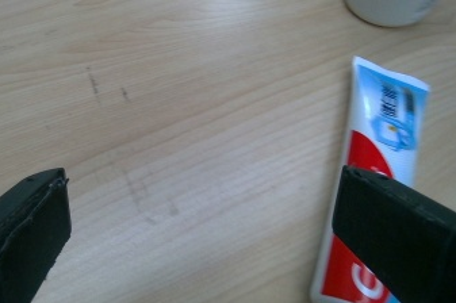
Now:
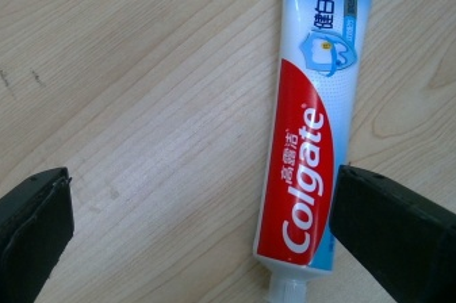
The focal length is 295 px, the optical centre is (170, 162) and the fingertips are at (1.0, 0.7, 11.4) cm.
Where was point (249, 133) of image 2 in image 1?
[310, 187]
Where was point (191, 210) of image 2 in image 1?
[246, 244]
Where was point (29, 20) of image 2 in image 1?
[130, 50]
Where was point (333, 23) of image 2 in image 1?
[397, 114]
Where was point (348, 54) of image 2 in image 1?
[410, 139]
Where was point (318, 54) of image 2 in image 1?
[386, 132]
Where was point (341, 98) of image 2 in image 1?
[407, 171]
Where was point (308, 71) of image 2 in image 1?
[377, 142]
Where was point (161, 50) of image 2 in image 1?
[241, 101]
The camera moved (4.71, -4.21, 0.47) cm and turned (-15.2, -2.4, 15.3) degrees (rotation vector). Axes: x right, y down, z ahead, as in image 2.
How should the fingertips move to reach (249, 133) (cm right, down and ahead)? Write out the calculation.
In image 1: (310, 187)
Lens distortion: small
Without the rotation = (310, 187) rotated by (15.2, 2.4, -15.3) degrees = (321, 67)
Parallax in x = 321 − 249 = 72 px
Pixels from centre = 321 − 170 = 151 px
Depth = (focal length × move right − pixels from centre × move ahead) / parallax = (295 × 4.71 − 151 × 0.47) / 72 = (1389.45 − 70.97) / 72 = 1318.48 / 72 = 18.3 cm
Right of the camera = (x − centre x) × depth / focal length = (249 − 170) × 18.3 / 295 = 4.9 cm
Down from the camera = (y − centre y) × depth / focal length = (133 − 162) × 18.3 / 295 = -1.8 cm
Offset = (right, down, depth) − fingertips = (4.9, -1.8, 18.3) − (1.0, 0.7, 11.4) = (3.9, -2.5, 6.9) cm
If I closed now, would that point be between the fingertips? no
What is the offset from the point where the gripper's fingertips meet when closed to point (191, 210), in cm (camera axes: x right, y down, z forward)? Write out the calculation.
In image 1: (246, 244)
Lens distortion: small
Without the rotation = (246, 244) rotated by (15.2, 2.4, -15.3) degrees = (265, 141)
Parallax in x = 265 − 191 = 74 px
Pixels from centre = 265 − 170 = 95 px
Depth = (focal length × move right − pixels from centre × move ahead) / parallax = (295 × 4.71 − 95 × 0.47) / 74 = (1389.45 − 44.65) / 74 = 1344.8 / 74 = 18.2 cm
Right of the camera = (x − centre x) × depth / focal length = (191 − 170) × 18.2 / 295 = 1.3 cm
Down from the camera = (y − centre y) × depth / focal length = (210 − 162) × 18.2 / 295 = 3.0 cm
Offset = (right, down, depth) − fingertips = (1.3, 3.0, 18.2) − (1.0, 0.7, 11.4) = (0.3, 2.3, 6.8) cm
If I closed now, would that point be between the fingertips? no
